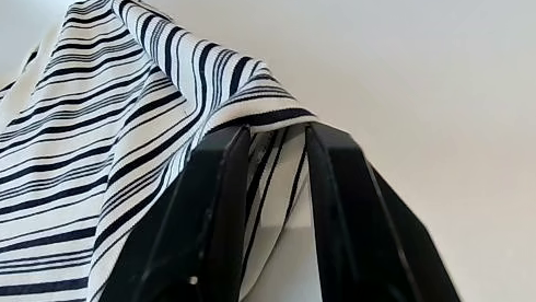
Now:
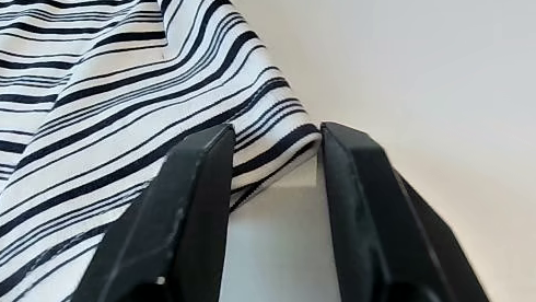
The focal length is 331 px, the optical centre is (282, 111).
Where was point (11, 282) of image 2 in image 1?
out of view
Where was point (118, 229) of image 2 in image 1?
on the gripper
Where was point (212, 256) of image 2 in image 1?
on the gripper
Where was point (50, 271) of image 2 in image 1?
out of view
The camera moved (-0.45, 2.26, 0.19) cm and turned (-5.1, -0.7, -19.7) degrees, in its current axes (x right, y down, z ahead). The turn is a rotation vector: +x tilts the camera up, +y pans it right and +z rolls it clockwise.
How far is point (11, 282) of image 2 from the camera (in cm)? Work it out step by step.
In image 1: out of view, so can't triangulate
Depth ≈ 9.3 cm
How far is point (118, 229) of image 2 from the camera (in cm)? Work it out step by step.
In image 1: it moves with the camera, so can't triangulate
Depth ≈ 6.0 cm
